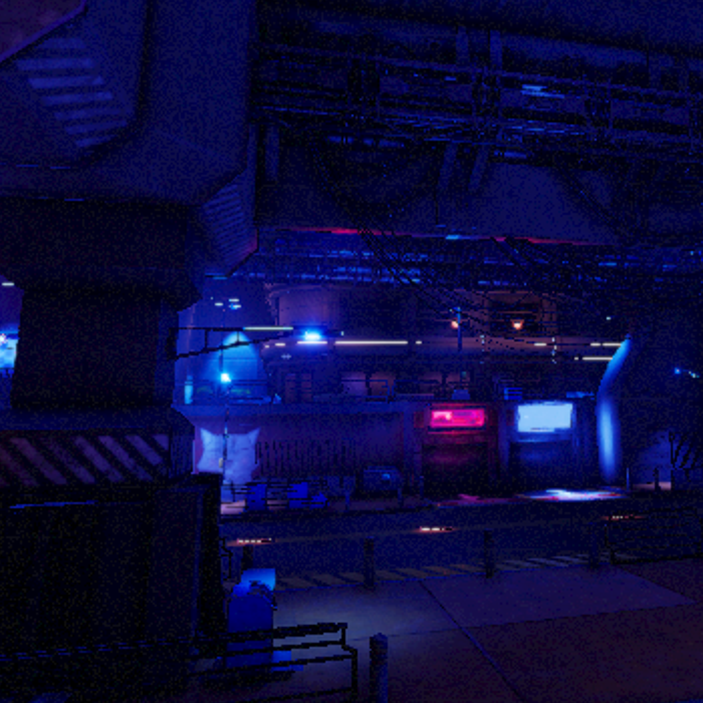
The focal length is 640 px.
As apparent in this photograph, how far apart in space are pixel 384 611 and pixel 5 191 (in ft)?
33.4

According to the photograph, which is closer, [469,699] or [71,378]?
[469,699]

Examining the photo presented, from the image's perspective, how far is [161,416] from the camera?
11.4 m

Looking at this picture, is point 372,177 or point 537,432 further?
point 537,432

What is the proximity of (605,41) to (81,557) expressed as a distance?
49.0 feet

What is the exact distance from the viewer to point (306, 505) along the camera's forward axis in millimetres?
29420

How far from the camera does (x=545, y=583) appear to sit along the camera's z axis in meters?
14.7

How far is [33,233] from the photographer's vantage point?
11.4m

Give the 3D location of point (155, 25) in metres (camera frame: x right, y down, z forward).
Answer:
(-3.05, -5.24, 10.33)

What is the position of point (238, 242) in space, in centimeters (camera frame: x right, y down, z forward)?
(-253, -264, 1542)

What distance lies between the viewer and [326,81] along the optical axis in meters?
12.0

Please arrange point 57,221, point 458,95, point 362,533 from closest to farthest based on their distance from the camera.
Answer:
point 57,221 < point 458,95 < point 362,533

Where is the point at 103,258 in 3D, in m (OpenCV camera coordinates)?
(-4.01, -1.64, 11.41)

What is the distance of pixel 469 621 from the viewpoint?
12.4m

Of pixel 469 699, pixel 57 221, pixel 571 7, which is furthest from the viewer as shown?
pixel 571 7

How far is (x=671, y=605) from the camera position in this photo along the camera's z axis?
12.5 m

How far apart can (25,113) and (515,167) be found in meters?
11.7

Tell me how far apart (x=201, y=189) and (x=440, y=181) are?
6.63 meters

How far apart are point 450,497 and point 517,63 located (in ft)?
78.9

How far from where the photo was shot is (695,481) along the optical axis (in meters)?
30.6

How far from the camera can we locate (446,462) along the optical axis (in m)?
36.3

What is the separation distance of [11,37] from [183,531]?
6.93 metres

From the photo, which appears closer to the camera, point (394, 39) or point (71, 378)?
point (71, 378)
